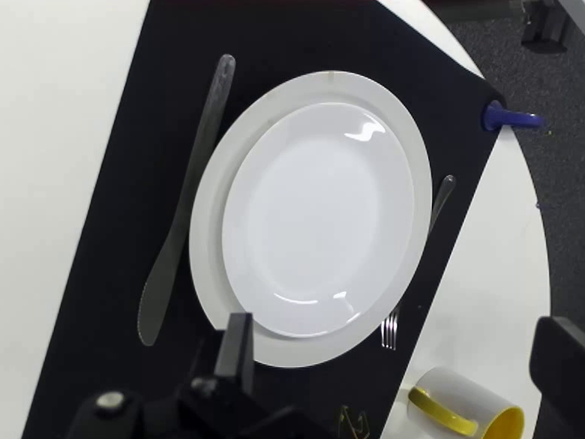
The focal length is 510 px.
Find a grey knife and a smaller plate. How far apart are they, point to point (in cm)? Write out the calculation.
Grey knife: pixel (156, 294), depth ≈ 37.4 cm
Smaller plate: pixel (319, 210), depth ≈ 42.2 cm
Offset in the image plane ≈ 13.8 cm
Depth offset = 42.2 - 37.4 = 4.8 cm
Straight-line distance = √(offset in the image plane² + depth offset²) = √(13.8² + 4.8²) = 14.6 cm
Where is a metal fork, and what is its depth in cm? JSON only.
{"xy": [389, 324], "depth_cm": 52.5}
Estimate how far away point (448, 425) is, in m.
0.52
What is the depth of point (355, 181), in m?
0.43
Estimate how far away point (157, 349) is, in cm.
38.9
